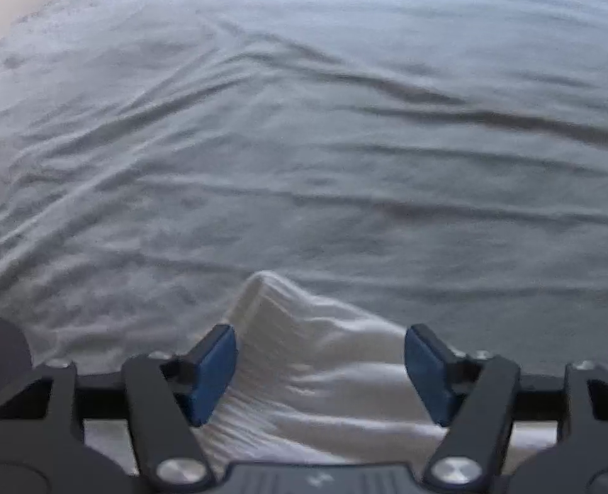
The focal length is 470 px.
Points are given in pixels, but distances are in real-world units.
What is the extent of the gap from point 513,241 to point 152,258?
19.5cm

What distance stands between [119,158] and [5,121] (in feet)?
0.630

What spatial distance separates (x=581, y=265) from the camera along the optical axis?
22.1 centimetres

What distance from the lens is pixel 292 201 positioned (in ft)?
0.897

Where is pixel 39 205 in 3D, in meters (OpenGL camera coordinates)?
(-0.180, 0.026, -0.284)

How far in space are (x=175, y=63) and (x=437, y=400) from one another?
45.9 cm

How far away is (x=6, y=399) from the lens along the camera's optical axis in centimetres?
7.5

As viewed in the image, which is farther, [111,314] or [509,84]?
[509,84]

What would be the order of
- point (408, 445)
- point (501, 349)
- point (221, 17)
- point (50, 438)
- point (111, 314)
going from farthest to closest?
1. point (221, 17)
2. point (111, 314)
3. point (501, 349)
4. point (408, 445)
5. point (50, 438)

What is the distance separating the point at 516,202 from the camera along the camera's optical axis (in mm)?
264

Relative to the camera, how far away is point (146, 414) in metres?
0.076

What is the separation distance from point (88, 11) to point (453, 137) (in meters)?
0.762

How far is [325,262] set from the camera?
0.236 metres

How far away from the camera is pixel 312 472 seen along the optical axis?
0.062 m

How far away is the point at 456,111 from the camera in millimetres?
347

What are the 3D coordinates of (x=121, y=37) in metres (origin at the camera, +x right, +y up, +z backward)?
(-0.256, 0.287, -0.572)

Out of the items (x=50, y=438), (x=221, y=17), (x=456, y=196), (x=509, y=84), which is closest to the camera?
(x=50, y=438)

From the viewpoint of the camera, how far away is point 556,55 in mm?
462

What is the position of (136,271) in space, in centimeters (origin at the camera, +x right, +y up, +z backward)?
(-8.7, -1.3, -23.4)

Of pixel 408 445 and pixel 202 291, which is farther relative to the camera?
pixel 202 291

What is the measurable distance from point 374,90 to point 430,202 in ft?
0.513

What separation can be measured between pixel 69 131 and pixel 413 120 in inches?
11.22

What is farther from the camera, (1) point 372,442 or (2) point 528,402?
(1) point 372,442
